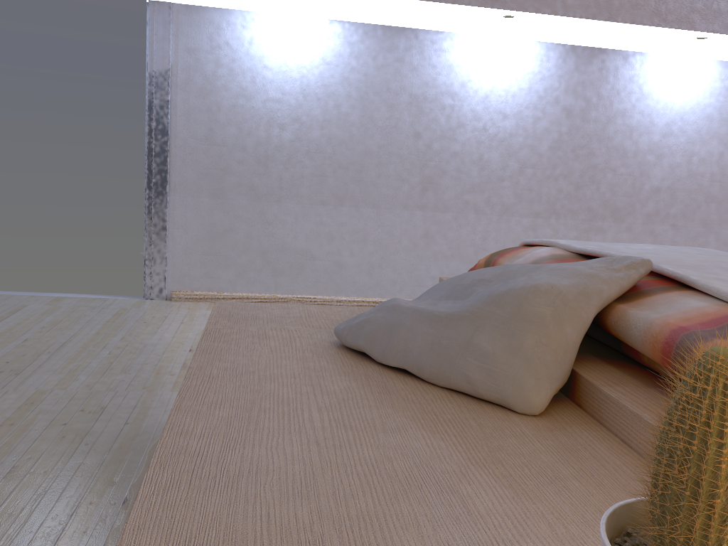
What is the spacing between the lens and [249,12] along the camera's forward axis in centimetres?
276

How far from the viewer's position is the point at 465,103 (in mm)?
2965

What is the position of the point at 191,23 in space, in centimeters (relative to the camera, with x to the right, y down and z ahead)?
(-75, -108, 274)

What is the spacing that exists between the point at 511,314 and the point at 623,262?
0.90 ft

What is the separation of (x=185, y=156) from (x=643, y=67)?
2222mm

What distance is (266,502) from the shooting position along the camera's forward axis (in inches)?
26.6

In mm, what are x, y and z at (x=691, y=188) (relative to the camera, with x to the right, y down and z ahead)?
(1663, -428, 3202)

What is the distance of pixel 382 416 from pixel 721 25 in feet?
9.23

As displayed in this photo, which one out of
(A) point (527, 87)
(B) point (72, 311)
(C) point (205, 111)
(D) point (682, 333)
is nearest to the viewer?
(D) point (682, 333)

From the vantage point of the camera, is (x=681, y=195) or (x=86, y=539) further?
(x=681, y=195)

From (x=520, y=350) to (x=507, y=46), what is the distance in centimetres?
231

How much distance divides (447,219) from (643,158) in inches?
41.0

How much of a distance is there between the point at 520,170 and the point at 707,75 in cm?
105

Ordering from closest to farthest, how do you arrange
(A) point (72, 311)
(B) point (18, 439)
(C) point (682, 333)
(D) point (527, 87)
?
(C) point (682, 333), (B) point (18, 439), (A) point (72, 311), (D) point (527, 87)

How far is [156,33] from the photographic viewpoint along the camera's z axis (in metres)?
2.71

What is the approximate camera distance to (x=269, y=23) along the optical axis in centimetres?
278

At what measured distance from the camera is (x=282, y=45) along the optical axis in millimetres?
2806

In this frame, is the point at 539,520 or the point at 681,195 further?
the point at 681,195

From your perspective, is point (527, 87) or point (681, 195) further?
point (681, 195)

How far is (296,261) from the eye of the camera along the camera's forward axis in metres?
2.98

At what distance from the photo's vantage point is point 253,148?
9.39 feet

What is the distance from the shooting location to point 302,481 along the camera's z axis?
73 centimetres

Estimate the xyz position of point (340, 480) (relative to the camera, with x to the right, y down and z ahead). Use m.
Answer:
(-0.03, 0.24, 0.74)
